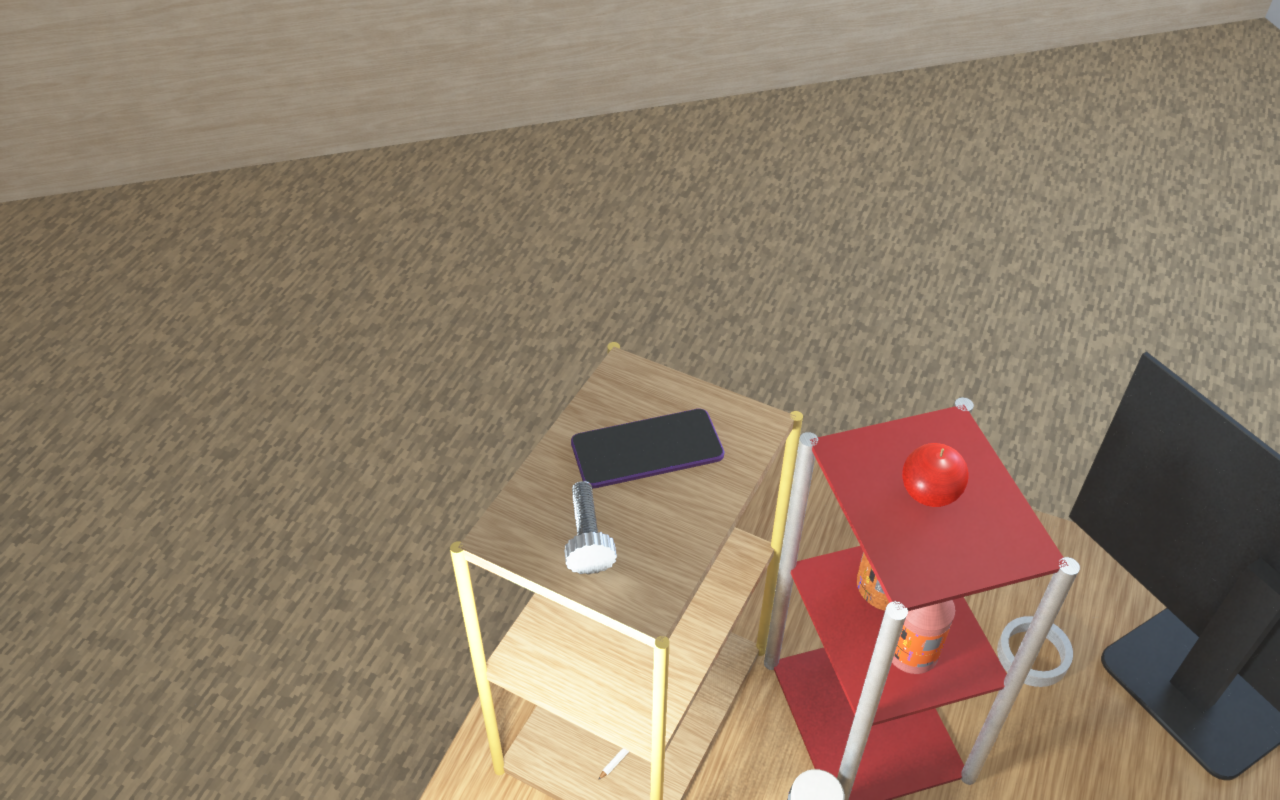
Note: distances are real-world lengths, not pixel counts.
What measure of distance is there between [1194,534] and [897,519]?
0.520m

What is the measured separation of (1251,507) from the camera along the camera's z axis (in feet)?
4.490

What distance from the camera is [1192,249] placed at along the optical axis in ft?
11.386

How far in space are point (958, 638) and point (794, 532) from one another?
0.739 ft

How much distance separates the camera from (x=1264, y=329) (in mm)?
3239

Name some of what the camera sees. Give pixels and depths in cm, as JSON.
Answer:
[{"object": "bolt", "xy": [588, 543], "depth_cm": 108.5}]

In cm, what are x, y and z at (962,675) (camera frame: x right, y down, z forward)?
(36.5, 31.2, 132.3)

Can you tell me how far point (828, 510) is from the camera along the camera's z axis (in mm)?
1780

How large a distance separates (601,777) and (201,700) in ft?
4.379

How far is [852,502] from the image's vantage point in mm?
1198

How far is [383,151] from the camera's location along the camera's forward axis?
3788 mm

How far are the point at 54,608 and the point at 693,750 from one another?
5.818ft

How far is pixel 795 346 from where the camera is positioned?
10.456 feet

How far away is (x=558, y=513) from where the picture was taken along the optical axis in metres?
1.166

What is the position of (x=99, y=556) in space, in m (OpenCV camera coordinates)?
(-1.253, 0.363, 2.710)

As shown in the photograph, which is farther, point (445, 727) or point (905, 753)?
point (445, 727)

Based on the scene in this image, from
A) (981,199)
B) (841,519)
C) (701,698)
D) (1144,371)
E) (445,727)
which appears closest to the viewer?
(1144,371)

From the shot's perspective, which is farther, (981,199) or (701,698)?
(981,199)
